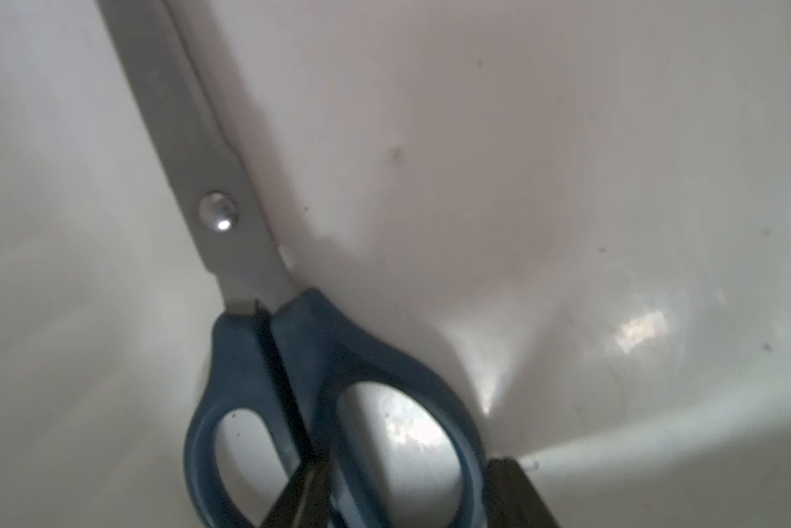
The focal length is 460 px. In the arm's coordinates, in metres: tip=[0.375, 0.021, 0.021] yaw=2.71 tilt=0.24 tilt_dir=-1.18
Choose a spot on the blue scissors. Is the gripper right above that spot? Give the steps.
Blue scissors: at (289, 351)
Where the gripper would land: (407, 450)
Offset right in the picture ≈ -0.024 m
Offset up in the picture ≈ 0.025 m
Picture right, in the arm's axes = (cos(yaw), sin(yaw)) = (cos(2.71), sin(2.71)) = (-0.908, 0.418)
Picture up, in the arm's axes = (-sin(yaw), cos(yaw)) = (-0.418, -0.908)
Move = offset right × picture right + offset up × picture up = -0.024 × (-0.908, 0.418) + 0.025 × (-0.418, -0.908) = (0.011, -0.033) m
Goal = tip + move = (0.375, 0.021) + (0.011, -0.033) = (0.386, -0.012) m
Length of the move = √(0.011² + (-0.033)²) = 0.035 m
Lined up (within 0.02 m)? 0.035 ≥ 0.02, so no
